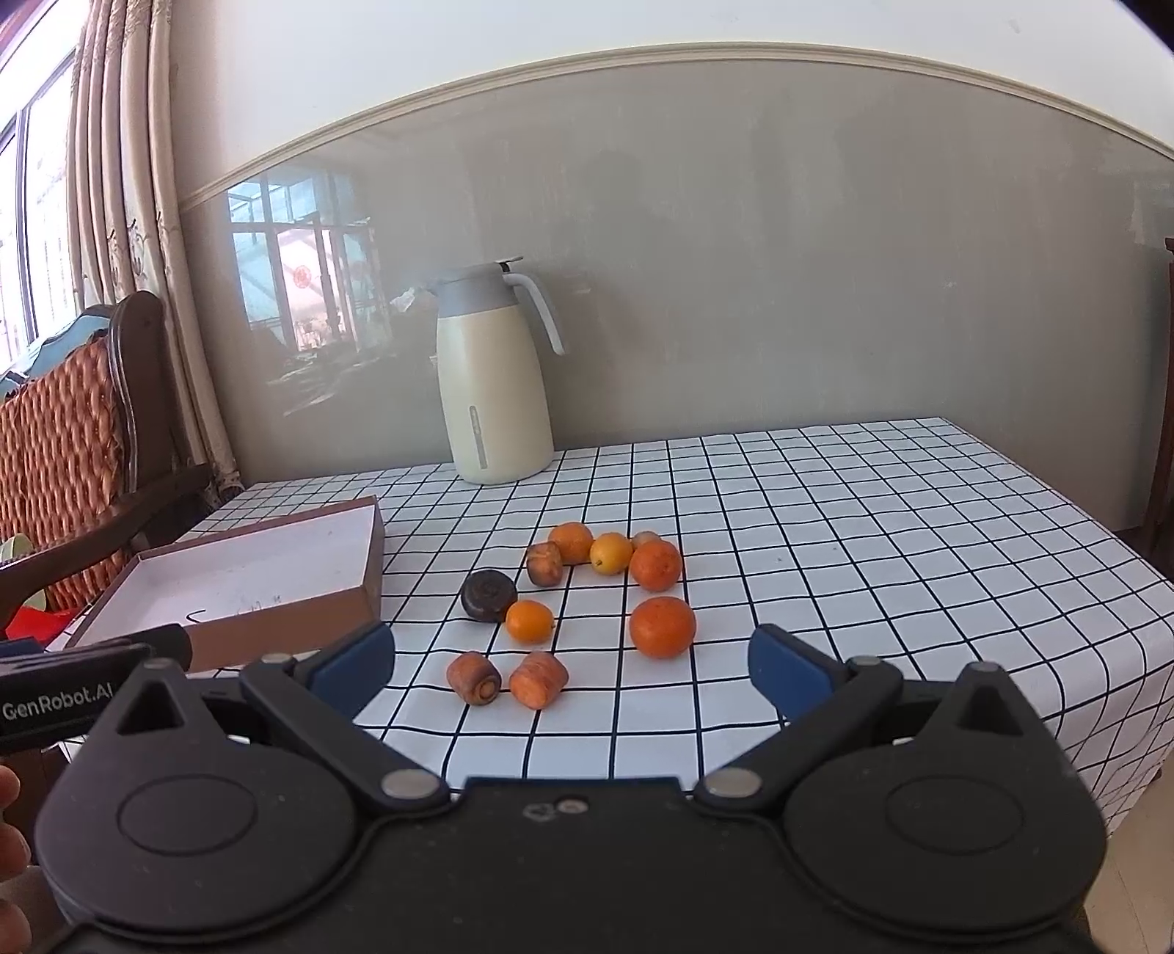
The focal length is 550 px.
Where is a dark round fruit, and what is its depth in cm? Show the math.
Location: (486, 594)
Edges: (461, 596), (516, 596)
Size in the image = 516 − 461 = 55 px
Physical size ≈ 4.3 cm
Distance from the camera = focal length × physical size ÷ size in the image = 550 × 4.3 ÷ 55 = 43.0 cm
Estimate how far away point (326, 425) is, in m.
0.840
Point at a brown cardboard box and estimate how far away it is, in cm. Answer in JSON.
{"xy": [299, 581], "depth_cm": 50.4}
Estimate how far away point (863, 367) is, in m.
0.696
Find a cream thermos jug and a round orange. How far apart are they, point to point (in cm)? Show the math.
Cream thermos jug: at (486, 359), depth ≈ 63.1 cm
Round orange: at (662, 627), depth ≈ 33.2 cm
Offset in the image plane ≈ 29.3 cm
Depth offset = 63.1 − 33.2 = 29.9 cm
Distance = √(offset in the image plane² + depth offset²) = √(29.3² + 29.9²) = 41.9 cm
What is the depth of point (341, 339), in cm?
78.3
